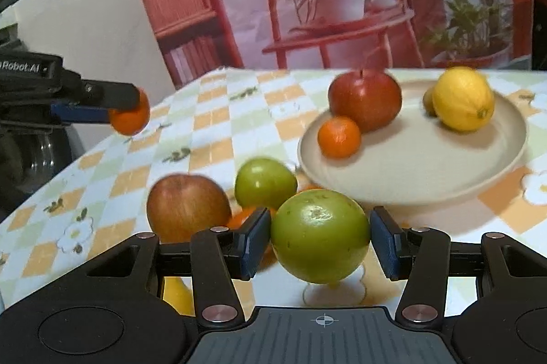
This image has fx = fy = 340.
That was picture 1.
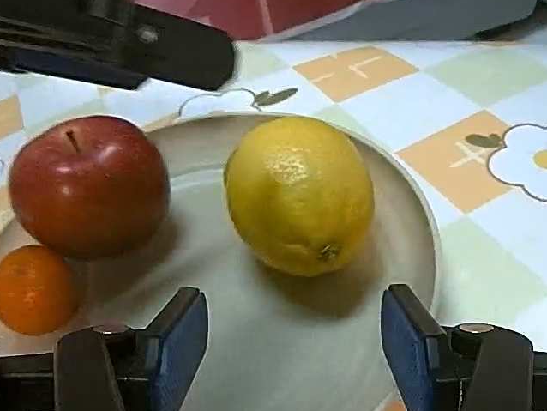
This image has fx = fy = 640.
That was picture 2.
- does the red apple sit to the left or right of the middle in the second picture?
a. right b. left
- b. left
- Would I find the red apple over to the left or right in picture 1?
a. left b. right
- b. right
